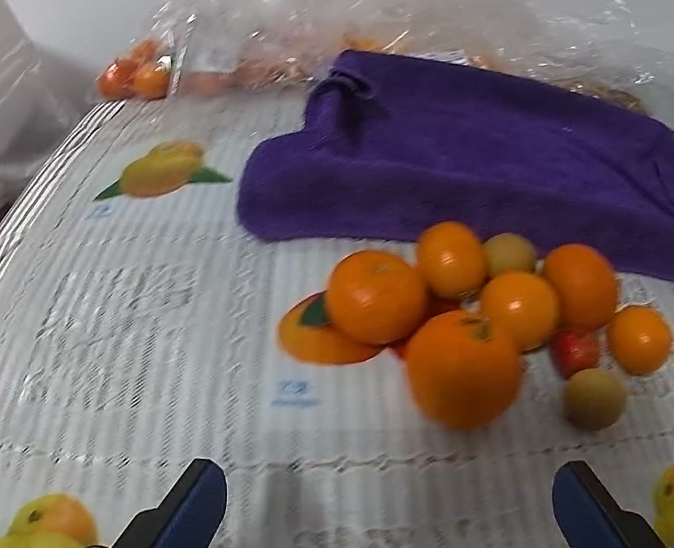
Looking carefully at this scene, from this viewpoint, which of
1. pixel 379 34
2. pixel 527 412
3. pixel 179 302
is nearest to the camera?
pixel 527 412

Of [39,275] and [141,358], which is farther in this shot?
[39,275]

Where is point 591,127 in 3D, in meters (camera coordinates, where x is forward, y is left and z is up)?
(0.356, -0.230, 0.147)

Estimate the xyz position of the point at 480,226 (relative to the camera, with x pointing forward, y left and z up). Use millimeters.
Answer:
(215, -71, 25)

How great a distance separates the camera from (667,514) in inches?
4.75

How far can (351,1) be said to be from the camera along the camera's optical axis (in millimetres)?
393

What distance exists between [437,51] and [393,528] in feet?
1.286

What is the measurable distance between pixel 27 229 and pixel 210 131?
5.70 inches

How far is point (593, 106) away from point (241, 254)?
350 mm

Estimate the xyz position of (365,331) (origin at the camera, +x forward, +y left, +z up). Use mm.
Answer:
(169, -11, -22)

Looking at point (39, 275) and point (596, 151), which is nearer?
point (39, 275)

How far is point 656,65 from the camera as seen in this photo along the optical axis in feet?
1.093

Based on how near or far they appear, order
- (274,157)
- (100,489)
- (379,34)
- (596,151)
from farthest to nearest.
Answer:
(379,34)
(596,151)
(274,157)
(100,489)

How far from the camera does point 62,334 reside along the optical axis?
0.577 feet

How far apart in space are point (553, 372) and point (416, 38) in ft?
1.086

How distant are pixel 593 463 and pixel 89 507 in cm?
18.9

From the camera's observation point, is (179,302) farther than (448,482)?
Yes

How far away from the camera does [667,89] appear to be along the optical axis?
0.338 metres

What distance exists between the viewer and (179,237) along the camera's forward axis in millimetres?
224

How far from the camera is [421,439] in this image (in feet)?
0.489

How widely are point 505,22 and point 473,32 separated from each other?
0.146ft

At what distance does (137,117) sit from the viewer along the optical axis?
13.14 inches

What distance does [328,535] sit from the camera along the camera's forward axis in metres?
0.123
